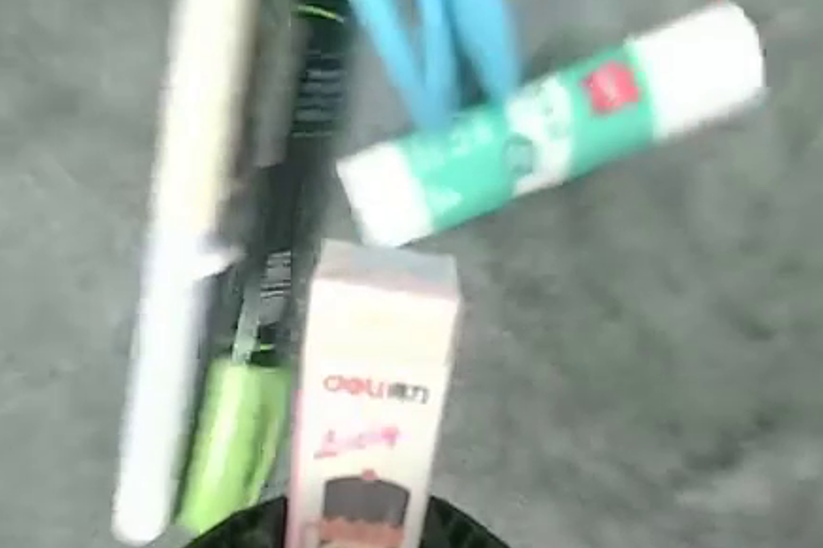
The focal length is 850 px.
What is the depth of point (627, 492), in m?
0.195
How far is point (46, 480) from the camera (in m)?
0.188
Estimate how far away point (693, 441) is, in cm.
19.3
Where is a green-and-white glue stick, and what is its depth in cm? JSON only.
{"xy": [552, 116], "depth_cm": 15.8}
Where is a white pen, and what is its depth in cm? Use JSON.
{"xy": [184, 257], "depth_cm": 16.8}
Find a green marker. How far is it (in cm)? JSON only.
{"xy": [259, 354], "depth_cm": 17.7}
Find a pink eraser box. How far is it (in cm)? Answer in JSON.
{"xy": [353, 484], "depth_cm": 11.8}
